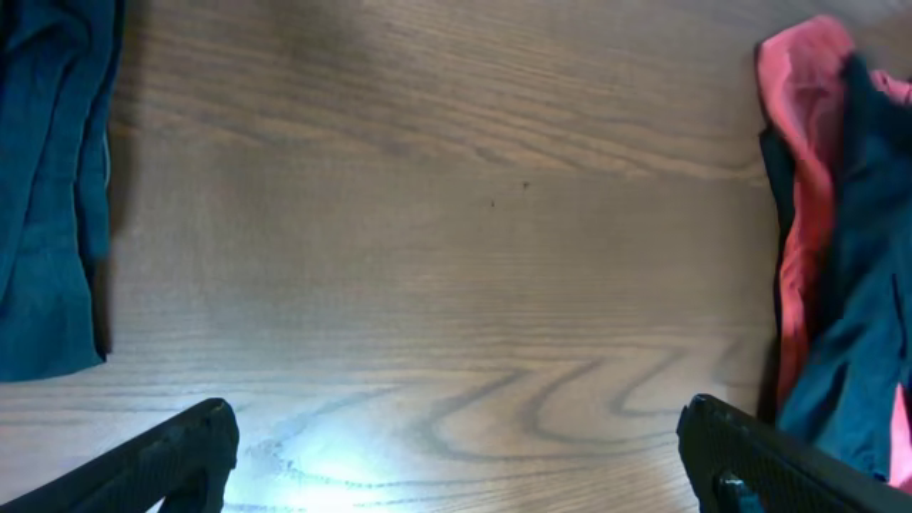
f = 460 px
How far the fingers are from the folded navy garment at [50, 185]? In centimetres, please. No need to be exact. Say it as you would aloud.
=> Twenty-five centimetres.
